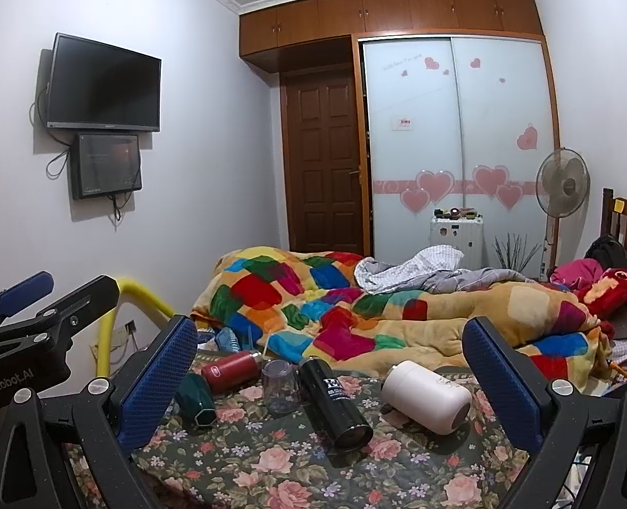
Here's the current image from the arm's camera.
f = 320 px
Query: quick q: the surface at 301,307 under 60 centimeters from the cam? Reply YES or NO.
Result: NO
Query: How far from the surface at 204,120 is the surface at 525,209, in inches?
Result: About 96.8 inches.
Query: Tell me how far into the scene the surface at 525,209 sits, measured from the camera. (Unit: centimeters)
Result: Estimated at 196.0 centimeters.
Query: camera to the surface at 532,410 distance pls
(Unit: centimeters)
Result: 6.3 centimeters.
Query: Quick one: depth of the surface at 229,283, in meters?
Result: The depth is 1.112 meters.
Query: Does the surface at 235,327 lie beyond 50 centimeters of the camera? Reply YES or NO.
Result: YES
